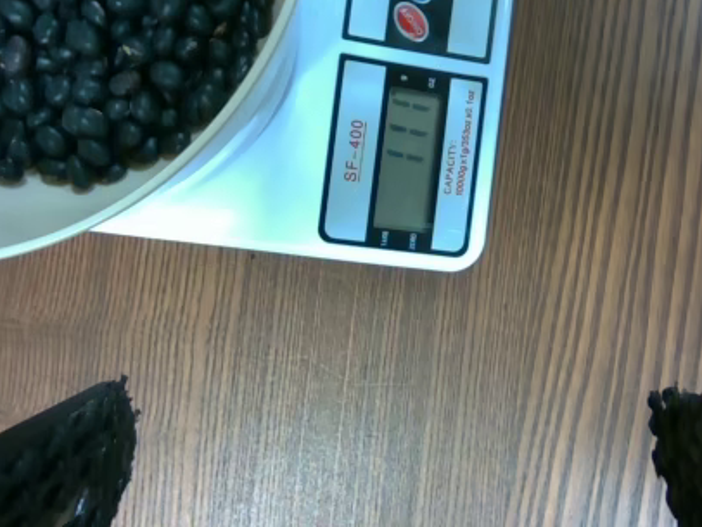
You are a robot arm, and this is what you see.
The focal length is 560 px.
Operator: Would the hand remain short of the scale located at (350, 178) following a 0.06 metres forward move along its axis? Yes or no?
Robot: Yes.
Operator: The scale right of the gripper? Yes or no?
Robot: No.
Operator: The display: how far in front of the fingers, along the direction the hand points?
Robot: 0.117 metres.
